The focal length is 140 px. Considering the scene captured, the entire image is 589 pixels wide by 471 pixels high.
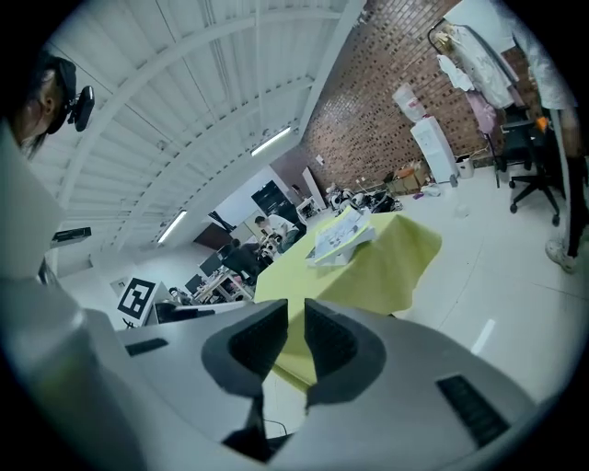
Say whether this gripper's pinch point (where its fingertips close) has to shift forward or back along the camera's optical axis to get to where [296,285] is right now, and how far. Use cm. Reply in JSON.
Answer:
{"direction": "forward", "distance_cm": 36.1}

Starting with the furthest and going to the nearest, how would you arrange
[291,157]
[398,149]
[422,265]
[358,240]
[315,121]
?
[291,157] → [315,121] → [398,149] → [422,265] → [358,240]

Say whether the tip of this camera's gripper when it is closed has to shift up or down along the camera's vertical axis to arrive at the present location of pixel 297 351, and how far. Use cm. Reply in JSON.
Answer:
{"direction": "down", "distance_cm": 28.9}

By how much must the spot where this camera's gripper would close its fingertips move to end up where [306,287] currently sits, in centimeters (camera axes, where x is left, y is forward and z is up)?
(-4.5, 30.9, -11.1)

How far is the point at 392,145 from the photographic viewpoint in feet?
6.205

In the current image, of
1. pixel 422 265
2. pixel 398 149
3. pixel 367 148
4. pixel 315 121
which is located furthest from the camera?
pixel 315 121

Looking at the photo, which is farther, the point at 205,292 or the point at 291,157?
the point at 291,157

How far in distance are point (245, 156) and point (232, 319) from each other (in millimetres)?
4375

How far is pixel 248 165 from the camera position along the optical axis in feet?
12.985

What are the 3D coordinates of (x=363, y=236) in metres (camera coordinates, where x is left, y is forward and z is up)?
(-0.178, 0.343, -0.006)

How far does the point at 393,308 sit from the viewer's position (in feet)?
1.276

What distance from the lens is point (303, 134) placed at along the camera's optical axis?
3.893 metres

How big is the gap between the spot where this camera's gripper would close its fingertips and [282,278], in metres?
0.524

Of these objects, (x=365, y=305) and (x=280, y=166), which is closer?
(x=365, y=305)

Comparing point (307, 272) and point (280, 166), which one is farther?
point (280, 166)

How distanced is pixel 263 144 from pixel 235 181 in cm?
162.3

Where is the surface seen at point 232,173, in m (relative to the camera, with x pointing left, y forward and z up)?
(1.857, 3.756, 1.821)

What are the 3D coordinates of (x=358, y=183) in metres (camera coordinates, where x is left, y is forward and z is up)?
(-1.691, 3.397, 1.356)

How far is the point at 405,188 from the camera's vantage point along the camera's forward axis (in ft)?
5.797

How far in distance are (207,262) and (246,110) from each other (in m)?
3.501

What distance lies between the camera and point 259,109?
2.178 meters

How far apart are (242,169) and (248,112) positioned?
83.53 inches

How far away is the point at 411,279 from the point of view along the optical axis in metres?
0.408

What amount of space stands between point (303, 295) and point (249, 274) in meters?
2.186

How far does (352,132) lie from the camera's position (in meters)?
2.441

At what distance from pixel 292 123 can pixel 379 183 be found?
298.6 cm

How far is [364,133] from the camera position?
2.205 meters
